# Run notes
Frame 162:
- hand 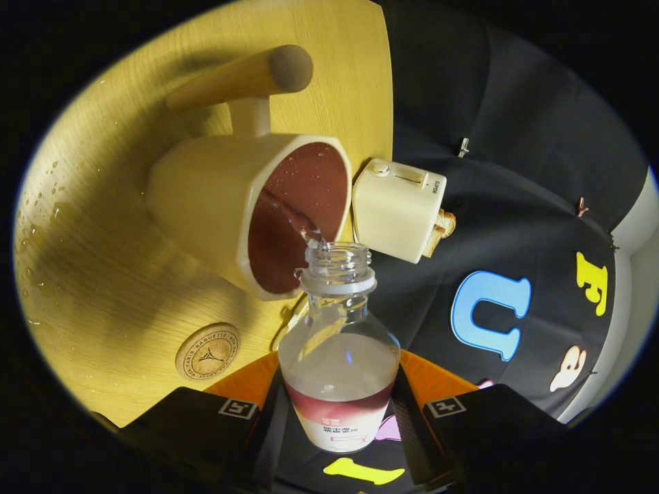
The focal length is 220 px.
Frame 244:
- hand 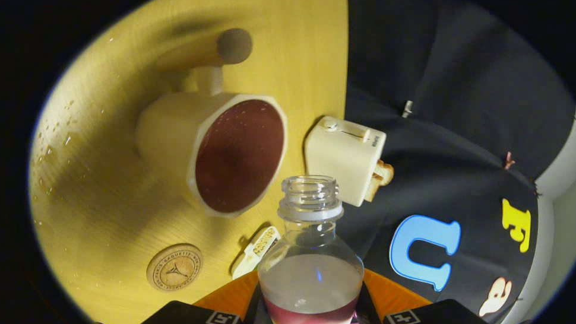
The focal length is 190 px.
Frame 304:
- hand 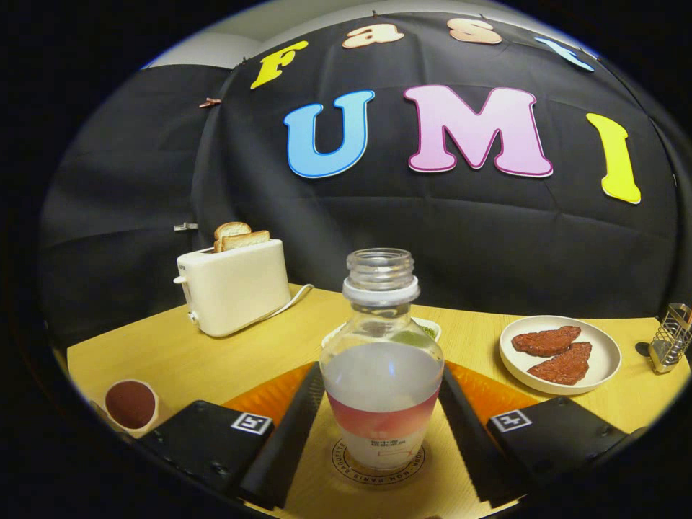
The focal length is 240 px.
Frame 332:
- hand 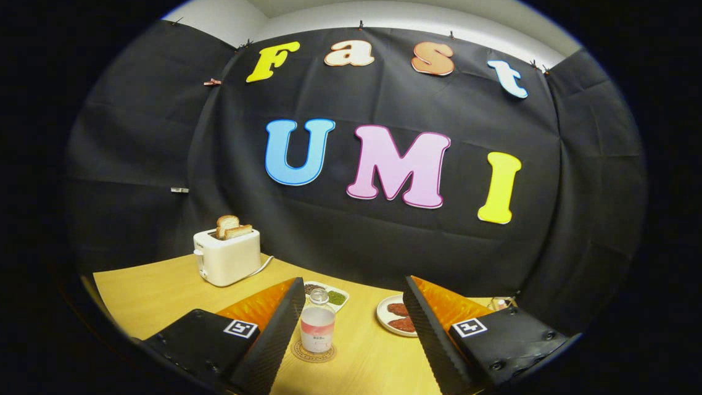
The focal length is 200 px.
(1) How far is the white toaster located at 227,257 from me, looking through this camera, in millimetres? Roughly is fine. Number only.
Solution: 475
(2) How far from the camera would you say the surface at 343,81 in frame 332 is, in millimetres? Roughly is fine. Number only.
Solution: 737
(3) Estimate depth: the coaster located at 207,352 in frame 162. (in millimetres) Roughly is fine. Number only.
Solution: 189
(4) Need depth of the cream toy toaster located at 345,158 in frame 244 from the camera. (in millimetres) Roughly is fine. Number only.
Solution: 380
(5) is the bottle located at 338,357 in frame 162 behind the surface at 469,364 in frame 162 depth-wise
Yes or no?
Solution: no
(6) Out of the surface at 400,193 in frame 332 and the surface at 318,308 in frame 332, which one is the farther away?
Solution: surface at 400,193 in frame 332
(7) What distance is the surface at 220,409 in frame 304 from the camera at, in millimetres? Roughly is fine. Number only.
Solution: 70
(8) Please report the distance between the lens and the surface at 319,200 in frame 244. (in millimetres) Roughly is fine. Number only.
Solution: 84
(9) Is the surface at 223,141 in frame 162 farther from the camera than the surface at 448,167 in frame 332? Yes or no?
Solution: no
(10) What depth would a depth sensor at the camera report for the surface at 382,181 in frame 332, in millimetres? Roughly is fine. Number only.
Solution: 706
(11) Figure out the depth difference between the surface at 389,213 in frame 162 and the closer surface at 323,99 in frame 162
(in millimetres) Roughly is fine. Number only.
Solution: 145
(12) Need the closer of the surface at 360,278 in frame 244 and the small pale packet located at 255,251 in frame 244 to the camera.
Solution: surface at 360,278 in frame 244
